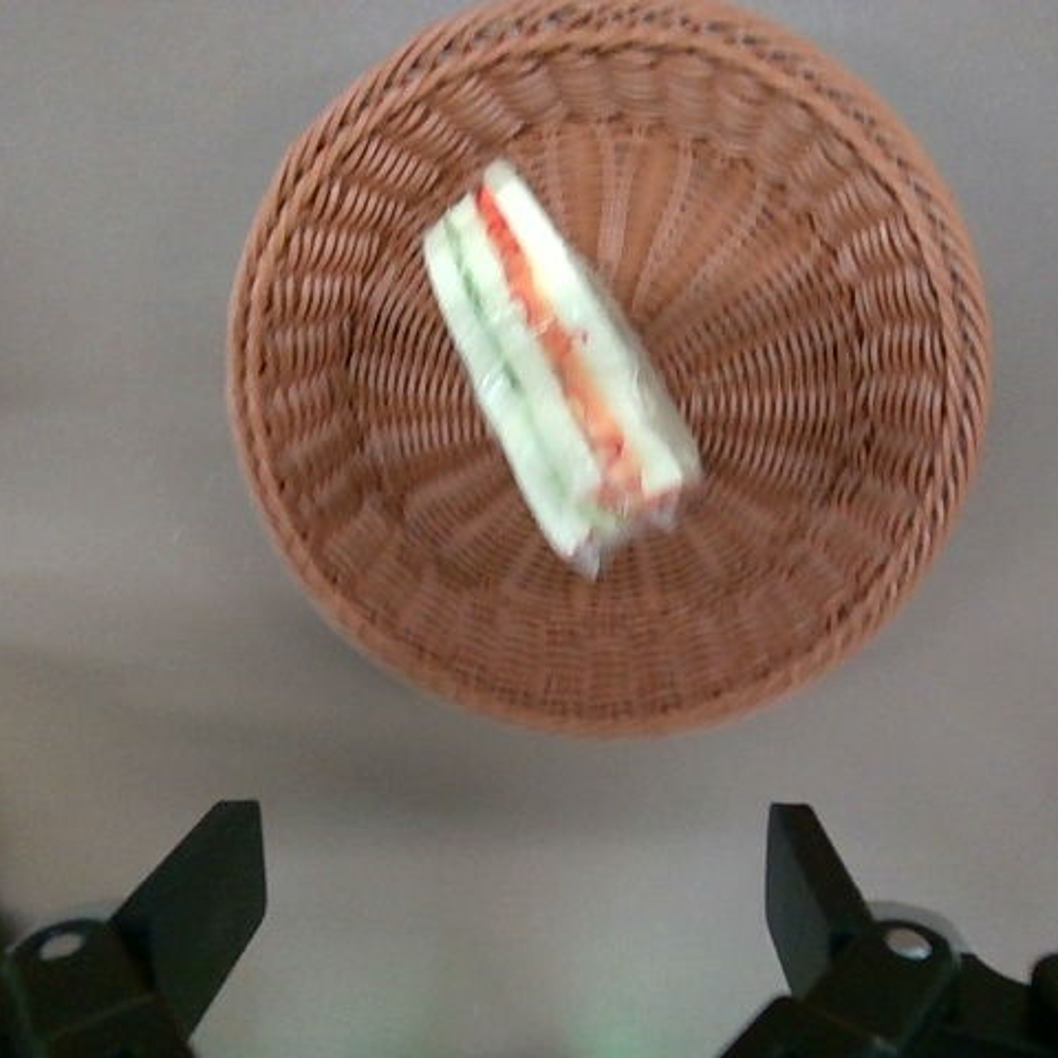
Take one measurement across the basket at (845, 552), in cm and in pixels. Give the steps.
Physical size ≈ 28.4 cm
Edges: (230, 366), (988, 366)
Size in the image = 988 − 230 = 758 px
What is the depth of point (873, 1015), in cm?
8.9
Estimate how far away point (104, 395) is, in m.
0.392
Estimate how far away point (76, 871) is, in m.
0.511
